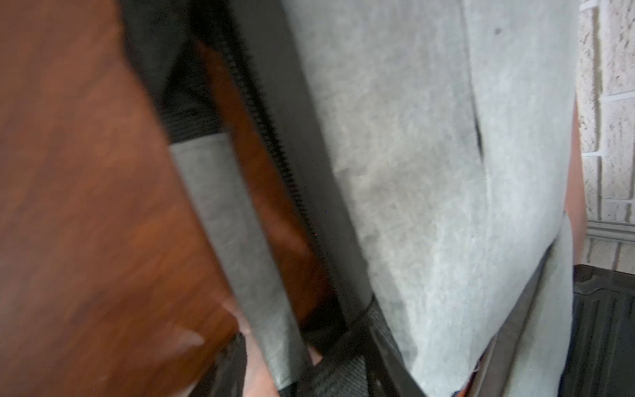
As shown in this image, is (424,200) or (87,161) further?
(424,200)

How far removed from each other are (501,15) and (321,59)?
0.296 feet

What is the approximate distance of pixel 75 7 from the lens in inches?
2.31

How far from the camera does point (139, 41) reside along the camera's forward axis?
0.06 metres

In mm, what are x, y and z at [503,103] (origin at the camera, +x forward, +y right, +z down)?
(116, 88, -42)

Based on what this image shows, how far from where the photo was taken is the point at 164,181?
74 millimetres

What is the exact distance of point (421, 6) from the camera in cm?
7.5

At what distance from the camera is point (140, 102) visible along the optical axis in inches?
2.69

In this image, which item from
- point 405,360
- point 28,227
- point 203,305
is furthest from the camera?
point 405,360

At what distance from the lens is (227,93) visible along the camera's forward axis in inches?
3.15

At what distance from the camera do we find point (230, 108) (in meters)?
0.08

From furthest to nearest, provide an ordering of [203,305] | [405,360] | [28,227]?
[405,360] > [203,305] > [28,227]

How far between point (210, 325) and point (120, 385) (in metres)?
0.03

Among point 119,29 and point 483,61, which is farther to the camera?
point 483,61

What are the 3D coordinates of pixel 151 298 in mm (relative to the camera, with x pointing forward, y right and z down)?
(75, -55, 31)

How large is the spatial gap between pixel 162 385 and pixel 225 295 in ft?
0.11

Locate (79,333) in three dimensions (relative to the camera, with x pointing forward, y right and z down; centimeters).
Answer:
(6.5, -6.9, 3.7)

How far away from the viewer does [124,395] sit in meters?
0.07

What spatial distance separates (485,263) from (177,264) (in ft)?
0.49

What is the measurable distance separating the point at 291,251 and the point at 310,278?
17 millimetres

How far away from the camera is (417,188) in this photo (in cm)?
8.7

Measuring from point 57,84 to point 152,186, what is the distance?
31 millimetres

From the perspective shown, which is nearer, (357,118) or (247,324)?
(357,118)
